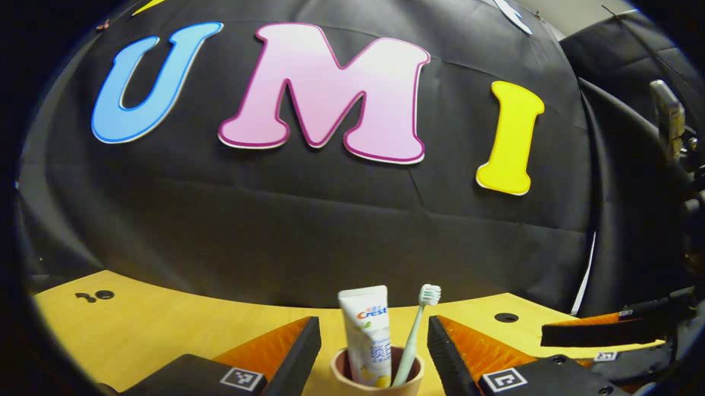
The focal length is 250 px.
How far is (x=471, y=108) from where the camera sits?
1.418 ft

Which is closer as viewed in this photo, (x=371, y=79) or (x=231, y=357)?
(x=231, y=357)

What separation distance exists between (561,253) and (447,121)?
54.1cm

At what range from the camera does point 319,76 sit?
38.2 cm

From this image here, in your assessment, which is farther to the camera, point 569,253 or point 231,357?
point 569,253

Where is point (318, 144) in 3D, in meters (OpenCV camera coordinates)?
(-0.057, -0.100, 0.387)

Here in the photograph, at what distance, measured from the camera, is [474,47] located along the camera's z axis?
42.9cm

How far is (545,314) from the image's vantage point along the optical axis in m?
0.345

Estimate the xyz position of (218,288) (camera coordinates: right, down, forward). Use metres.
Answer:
(-0.260, 0.189, 0.382)

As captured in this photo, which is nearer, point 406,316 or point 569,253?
point 406,316

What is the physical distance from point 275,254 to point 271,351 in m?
0.316

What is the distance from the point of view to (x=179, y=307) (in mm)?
315

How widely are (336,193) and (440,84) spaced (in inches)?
12.84

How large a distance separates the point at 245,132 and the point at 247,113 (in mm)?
36

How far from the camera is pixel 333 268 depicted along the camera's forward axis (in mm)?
413

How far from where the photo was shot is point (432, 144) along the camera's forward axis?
42.4cm

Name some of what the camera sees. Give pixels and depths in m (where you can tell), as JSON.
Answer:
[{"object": "white toothpaste tube", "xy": [365, 325], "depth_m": 0.151}, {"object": "wooden desktop", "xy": [180, 321]}, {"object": "pale green toothbrush", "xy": [414, 341]}]

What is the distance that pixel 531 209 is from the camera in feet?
1.504
